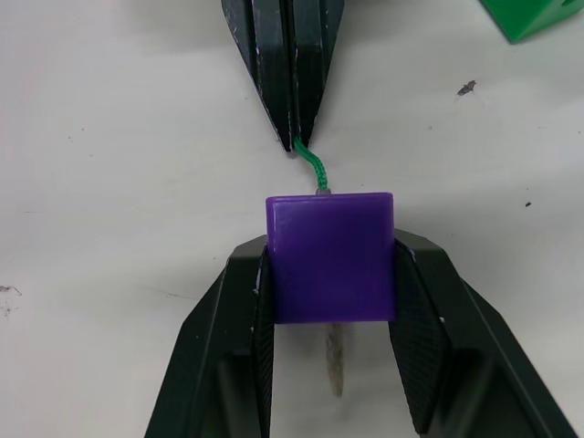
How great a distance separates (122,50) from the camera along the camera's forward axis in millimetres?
123

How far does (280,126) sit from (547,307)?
0.094 m

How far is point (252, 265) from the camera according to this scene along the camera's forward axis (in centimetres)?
7.5

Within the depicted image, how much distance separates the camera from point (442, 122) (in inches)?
4.54

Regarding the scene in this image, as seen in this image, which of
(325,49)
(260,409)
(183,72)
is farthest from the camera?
(183,72)

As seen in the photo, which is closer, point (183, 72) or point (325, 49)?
point (325, 49)

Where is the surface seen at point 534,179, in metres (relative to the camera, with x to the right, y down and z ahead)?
(0.076, -0.011, 0.111)

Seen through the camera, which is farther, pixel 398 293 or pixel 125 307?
pixel 125 307

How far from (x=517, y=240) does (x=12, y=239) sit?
0.509 ft

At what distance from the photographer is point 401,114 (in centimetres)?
11.6

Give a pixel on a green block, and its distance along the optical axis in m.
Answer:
(535,15), 0.108 m

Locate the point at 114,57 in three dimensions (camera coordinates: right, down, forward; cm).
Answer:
(-6.1, -5.5, 12.2)

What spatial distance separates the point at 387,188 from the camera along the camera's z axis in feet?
0.362

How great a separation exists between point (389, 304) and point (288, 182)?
0.162 ft

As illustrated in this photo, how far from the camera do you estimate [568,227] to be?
0.354 feet

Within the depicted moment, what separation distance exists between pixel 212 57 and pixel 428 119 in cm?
7.5

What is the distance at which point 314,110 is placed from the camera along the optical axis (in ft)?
0.342

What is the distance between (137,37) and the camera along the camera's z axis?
0.405 ft
